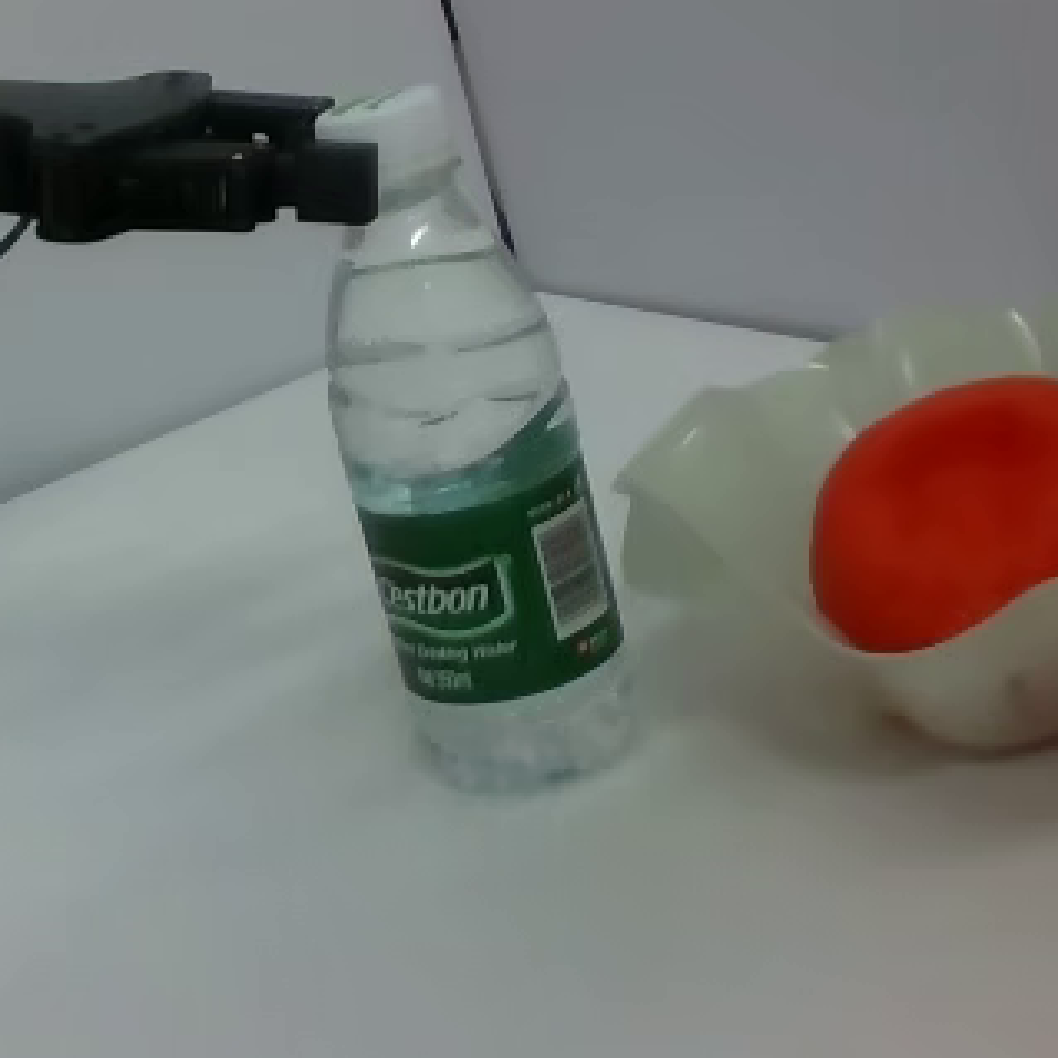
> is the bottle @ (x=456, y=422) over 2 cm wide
Yep
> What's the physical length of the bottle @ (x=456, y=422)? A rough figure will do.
About 18 cm
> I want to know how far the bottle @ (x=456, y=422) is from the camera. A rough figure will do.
About 49 cm
